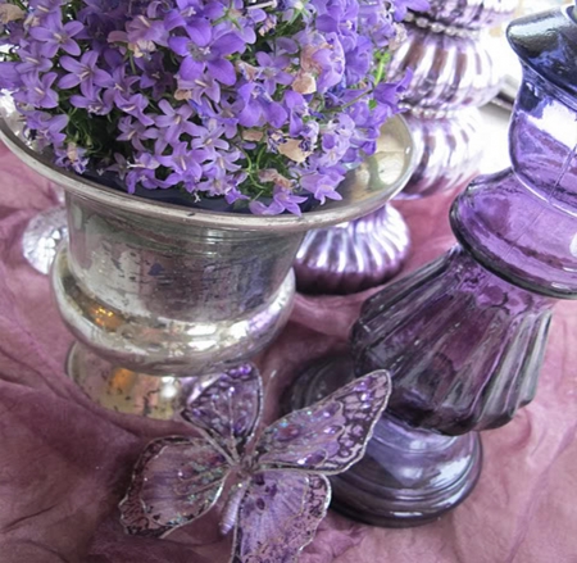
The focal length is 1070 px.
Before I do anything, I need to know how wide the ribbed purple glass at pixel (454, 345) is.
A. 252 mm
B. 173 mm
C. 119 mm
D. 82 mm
D.

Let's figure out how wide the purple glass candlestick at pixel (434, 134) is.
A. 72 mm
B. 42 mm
A.

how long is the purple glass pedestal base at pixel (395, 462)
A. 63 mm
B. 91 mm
B.

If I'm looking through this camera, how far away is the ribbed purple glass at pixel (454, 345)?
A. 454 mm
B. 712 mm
A.

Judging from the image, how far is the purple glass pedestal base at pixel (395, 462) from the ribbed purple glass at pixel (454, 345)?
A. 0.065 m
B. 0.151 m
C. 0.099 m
A.

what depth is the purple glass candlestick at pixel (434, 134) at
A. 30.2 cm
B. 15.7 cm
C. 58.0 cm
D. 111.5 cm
C.

